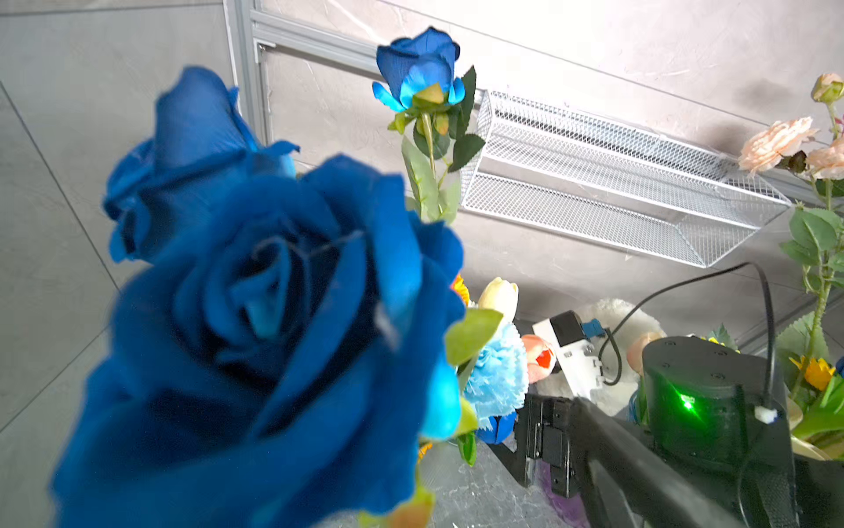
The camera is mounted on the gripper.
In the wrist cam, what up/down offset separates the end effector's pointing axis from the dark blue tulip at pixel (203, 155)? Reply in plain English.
In the wrist camera image, the vertical offset of the dark blue tulip at pixel (203, 155) from the gripper's pointing line is 72 mm up.
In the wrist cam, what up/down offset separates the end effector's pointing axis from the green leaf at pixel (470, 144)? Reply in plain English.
In the wrist camera image, the vertical offset of the green leaf at pixel (470, 144) from the gripper's pointing line is 55 mm up.
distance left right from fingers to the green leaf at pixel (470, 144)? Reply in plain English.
For the fingers to line up with the green leaf at pixel (470, 144), the hand should shift 38 mm right.
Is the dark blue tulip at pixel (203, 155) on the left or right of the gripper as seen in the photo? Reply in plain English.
To line up with the dark blue tulip at pixel (203, 155), the gripper must shift left.
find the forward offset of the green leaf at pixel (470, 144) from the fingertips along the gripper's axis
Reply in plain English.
The approach-axis offset between the TCP and the green leaf at pixel (470, 144) is 175 mm.
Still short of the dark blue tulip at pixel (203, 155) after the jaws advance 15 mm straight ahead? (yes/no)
yes
